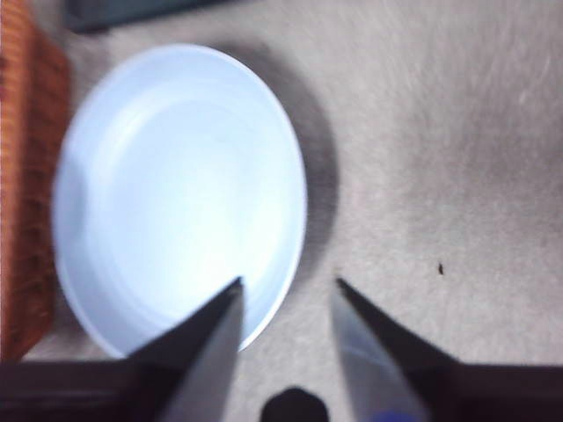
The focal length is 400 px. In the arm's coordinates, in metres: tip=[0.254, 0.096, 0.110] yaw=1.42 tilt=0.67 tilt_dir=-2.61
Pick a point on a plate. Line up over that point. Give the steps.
Plate: at (167, 203)
Going straight down, the gripper lands at: (372, 288)
Offset right in the image ≈ -0.136 m
Offset up in the image ≈ 0.051 m
Image right, in the arm's axes = (cos(yaw), sin(yaw)) = (cos(1.42), sin(1.42)) = (0.150, 0.989)
Image up, in the arm's axes = (-sin(yaw), cos(yaw)) = (-0.989, 0.150)
Move = offset right · image right + offset up · image up = -0.136 · (0.150, 0.989) + 0.051 · (-0.989, 0.150) = (-0.071, -0.127) m
Target = tip + move = (0.254, 0.096) + (-0.071, -0.127) = (0.183, -0.031) m
Distance to move = √((-0.071)² + (-0.127)²) = 0.145 m
Lined up already (within 0.02 m)? 0.145 ≥ 0.02, so no
